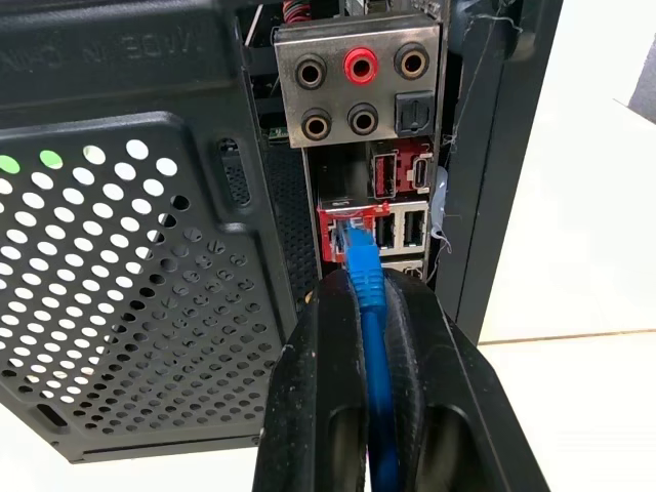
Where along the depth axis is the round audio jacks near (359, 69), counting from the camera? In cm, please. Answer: 9.6 centimeters
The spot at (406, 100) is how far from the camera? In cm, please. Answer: 9.8 centimeters
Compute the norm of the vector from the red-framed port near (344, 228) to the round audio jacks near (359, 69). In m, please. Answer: 0.043 meters
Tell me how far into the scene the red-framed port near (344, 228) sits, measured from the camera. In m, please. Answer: 0.118 meters
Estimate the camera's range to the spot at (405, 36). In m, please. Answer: 0.091 meters
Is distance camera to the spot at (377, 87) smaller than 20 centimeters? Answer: Yes
